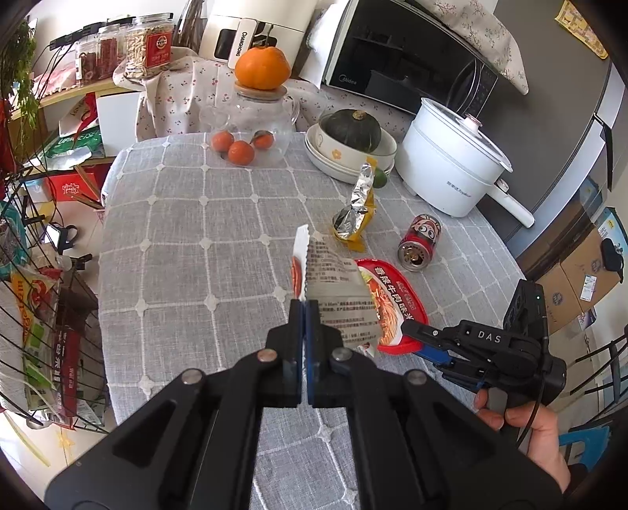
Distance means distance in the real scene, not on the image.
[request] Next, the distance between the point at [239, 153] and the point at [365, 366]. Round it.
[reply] Approx. 35 centimetres
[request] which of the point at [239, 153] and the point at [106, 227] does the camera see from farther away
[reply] The point at [239, 153]
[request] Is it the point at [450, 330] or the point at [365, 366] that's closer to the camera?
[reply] The point at [365, 366]
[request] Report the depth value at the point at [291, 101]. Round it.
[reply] Approx. 43 centimetres
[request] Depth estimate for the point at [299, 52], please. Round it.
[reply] Approx. 44 centimetres
